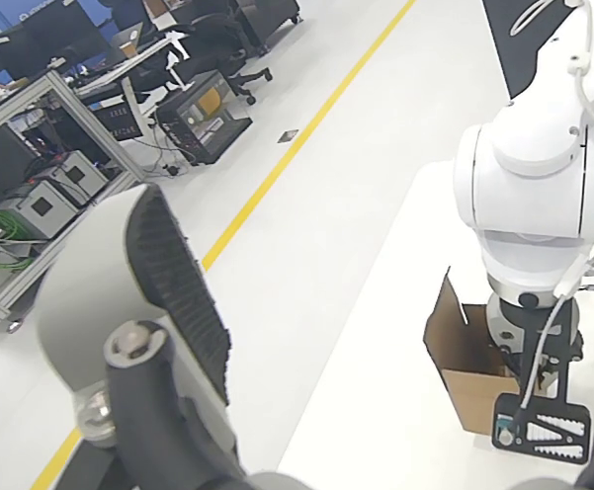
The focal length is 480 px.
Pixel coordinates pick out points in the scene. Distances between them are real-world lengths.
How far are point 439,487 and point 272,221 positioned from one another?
74.21 inches

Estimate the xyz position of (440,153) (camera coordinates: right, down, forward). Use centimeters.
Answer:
(63.3, -40.8, 203.3)

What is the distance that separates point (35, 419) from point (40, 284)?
113.1 centimetres

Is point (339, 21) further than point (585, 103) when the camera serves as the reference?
Yes

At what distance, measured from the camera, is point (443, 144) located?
2.06m

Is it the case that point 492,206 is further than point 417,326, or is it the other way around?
point 417,326

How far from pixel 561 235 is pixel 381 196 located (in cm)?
178.5

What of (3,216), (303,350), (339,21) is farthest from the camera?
(339,21)

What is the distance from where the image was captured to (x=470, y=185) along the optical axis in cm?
29.4

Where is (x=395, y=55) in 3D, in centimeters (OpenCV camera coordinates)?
(63.9, -126.3, 301.8)

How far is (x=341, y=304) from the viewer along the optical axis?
68.19 inches

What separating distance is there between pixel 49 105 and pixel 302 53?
187.1 centimetres

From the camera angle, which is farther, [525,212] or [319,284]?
[319,284]

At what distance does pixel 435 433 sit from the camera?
551mm

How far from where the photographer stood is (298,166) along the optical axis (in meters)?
2.58

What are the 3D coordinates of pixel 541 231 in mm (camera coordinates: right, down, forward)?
(158, -8, 286)

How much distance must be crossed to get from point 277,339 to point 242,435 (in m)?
0.34

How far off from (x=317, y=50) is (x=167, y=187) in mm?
1653

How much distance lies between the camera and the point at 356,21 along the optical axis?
12.799 ft

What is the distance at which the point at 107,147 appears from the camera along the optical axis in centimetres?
318.6

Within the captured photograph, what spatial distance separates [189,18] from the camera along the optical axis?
13.331 ft

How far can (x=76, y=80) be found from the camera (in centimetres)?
317.5

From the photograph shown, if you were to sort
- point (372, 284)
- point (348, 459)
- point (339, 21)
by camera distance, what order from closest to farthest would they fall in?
point (348, 459) < point (372, 284) < point (339, 21)
